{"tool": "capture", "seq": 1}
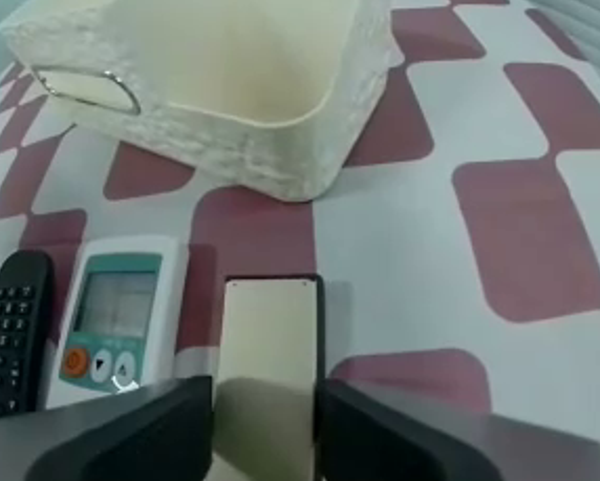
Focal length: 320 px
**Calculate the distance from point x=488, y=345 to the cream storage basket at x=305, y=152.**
Roughly 4.2 in.

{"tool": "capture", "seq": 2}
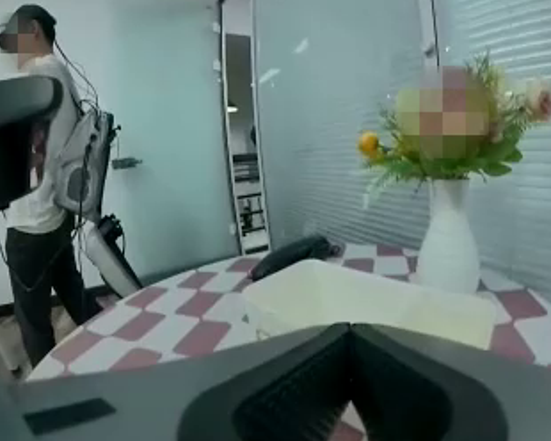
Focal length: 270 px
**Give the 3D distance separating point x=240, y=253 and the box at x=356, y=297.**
Roughly 88.3 in.

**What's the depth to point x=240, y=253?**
Roughly 99.3 in.

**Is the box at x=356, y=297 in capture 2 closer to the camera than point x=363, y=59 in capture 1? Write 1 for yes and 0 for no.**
0

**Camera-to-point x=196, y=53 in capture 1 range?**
Roughly 4.9 in.

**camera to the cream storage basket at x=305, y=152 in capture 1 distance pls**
Roughly 5.0 in.

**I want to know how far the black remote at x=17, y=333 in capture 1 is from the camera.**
Roughly 5.0 in.

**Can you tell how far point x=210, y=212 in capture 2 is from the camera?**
Roughly 92.5 in.

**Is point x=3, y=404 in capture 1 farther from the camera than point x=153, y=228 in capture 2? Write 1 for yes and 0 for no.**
0

